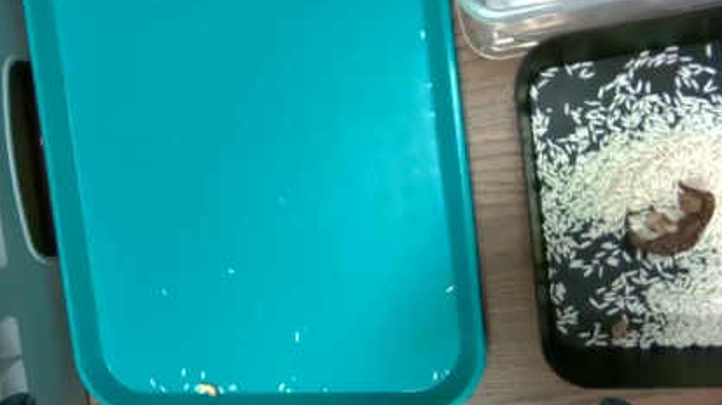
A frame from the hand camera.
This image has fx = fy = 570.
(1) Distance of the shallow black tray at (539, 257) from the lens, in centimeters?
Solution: About 34.4 centimeters
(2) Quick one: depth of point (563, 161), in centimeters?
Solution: About 33.8 centimeters
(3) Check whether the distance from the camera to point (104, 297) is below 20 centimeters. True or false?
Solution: False
